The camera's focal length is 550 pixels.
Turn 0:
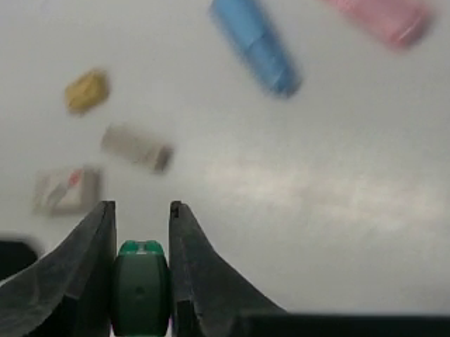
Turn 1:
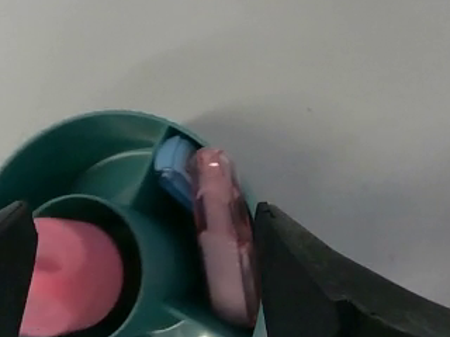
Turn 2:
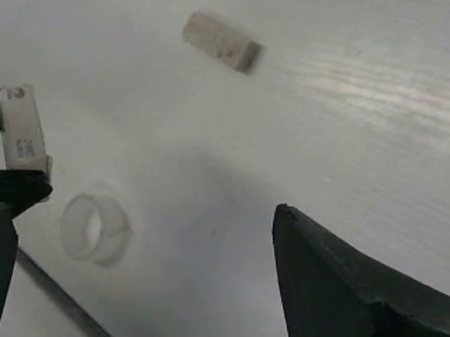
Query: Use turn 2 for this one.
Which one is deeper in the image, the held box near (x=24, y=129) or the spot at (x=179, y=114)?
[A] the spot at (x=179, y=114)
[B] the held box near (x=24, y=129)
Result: [A] the spot at (x=179, y=114)
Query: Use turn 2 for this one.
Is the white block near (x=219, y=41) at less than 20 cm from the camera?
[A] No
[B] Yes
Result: [A] No
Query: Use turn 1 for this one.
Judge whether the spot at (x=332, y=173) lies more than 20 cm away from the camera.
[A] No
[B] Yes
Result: [B] Yes
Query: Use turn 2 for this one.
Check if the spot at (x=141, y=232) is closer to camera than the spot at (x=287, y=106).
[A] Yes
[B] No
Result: [B] No
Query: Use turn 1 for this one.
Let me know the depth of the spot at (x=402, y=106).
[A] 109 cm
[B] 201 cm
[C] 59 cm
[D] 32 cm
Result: [D] 32 cm
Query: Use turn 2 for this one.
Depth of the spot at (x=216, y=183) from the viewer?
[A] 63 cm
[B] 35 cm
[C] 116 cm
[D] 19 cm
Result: [B] 35 cm
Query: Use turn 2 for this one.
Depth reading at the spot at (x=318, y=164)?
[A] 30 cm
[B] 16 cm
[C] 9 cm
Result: [A] 30 cm
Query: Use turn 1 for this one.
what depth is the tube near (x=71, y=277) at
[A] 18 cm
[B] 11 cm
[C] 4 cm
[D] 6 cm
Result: [A] 18 cm
